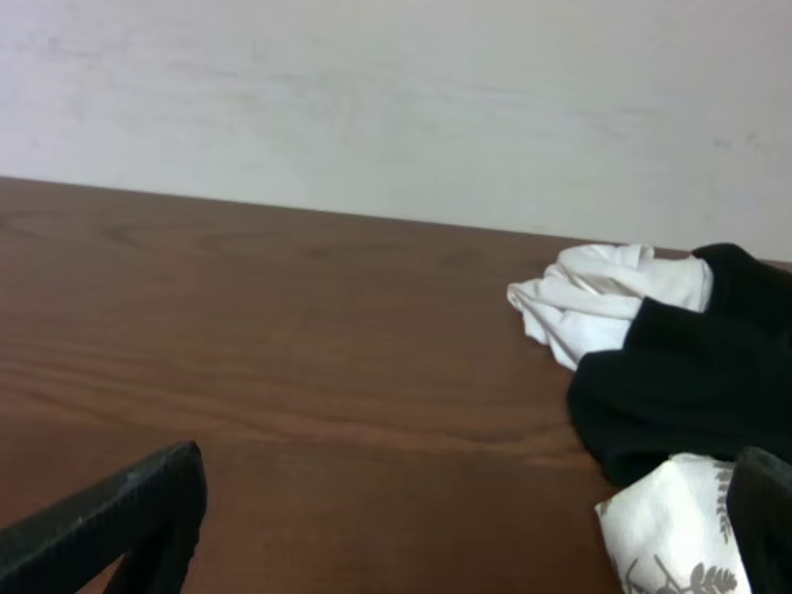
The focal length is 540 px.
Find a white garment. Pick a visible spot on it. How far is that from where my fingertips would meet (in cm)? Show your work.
Where the fingertips would meet: pixel (464, 490), depth ≈ 9.5 cm
White garment: pixel (578, 304), depth ≈ 39.8 cm
Forward = object depth − fingertip depth = 39.8 − 9.5 = 30.3 cm
Right of the fingertips ≈ 8.4 cm
Down from the fingertips ≈ -2.7 cm
Straight-line distance = √(forward² + right² + down²) = √(30.3² + 8.4² + (-2.7)²) = 31.6 cm
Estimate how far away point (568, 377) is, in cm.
40.0
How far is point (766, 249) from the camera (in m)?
0.634
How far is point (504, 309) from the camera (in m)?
0.475
